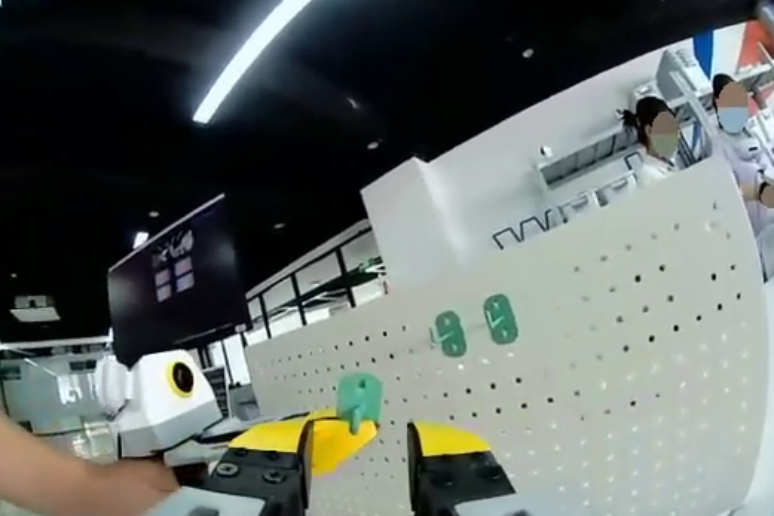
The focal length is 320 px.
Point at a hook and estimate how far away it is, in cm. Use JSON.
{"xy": [358, 394], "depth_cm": 16.5}
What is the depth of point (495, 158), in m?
2.543
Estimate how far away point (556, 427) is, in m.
0.215
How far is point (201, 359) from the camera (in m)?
0.848
